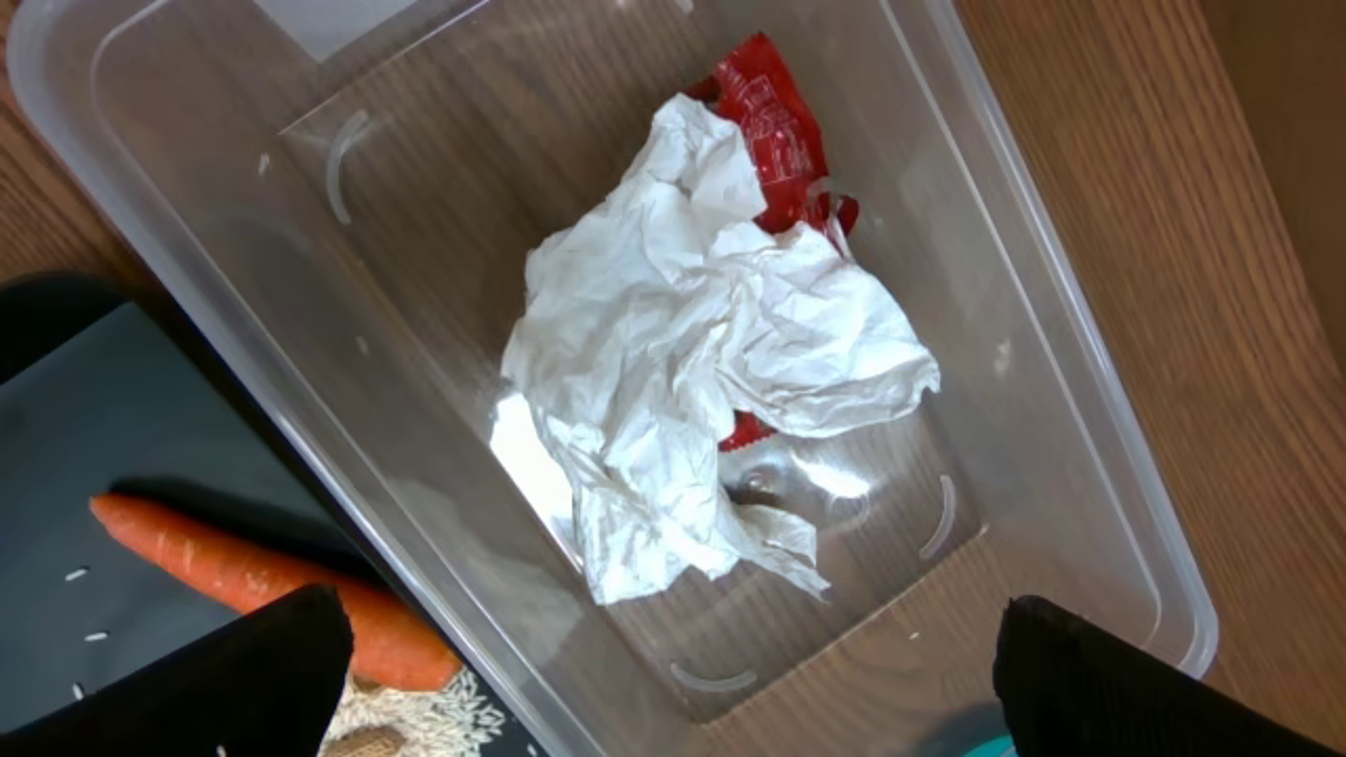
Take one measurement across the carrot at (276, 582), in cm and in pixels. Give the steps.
True size ≈ 13.2 cm
Edge pixels: (107, 494), (453, 676)
Size in the image = √((453 − 107)² + (676 − 494)²) = 391 px
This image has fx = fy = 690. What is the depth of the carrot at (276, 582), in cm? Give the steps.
Distance = focal length × true size ÷ size in the image = 690 × 13.2 ÷ 391 = 23.3 cm
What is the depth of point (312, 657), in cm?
8.6
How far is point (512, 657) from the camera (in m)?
0.272
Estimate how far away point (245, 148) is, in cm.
22.6
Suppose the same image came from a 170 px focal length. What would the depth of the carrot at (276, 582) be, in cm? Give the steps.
Distance = focal length × true size ÷ size in the image = 170 × 13.2 ÷ 391 = 5.7 cm
